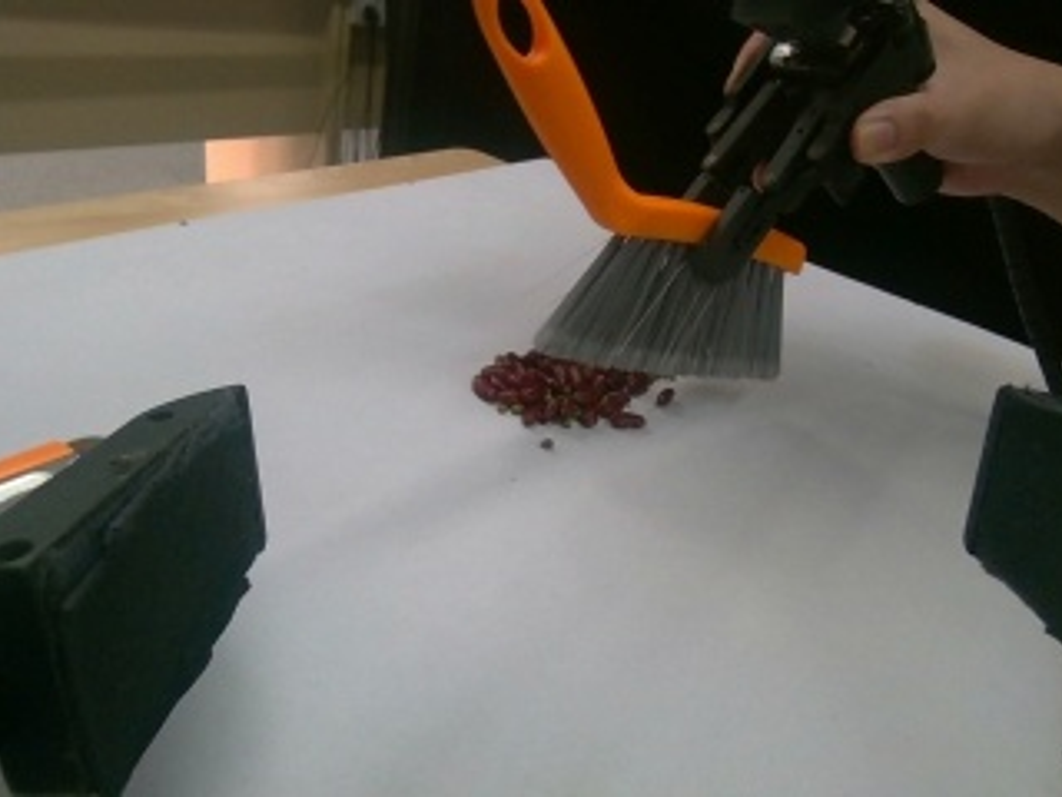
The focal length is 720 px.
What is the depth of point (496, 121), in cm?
137.7
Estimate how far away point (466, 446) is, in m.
0.311
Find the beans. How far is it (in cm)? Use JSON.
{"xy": [555, 390], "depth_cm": 35.9}
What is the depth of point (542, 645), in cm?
23.2
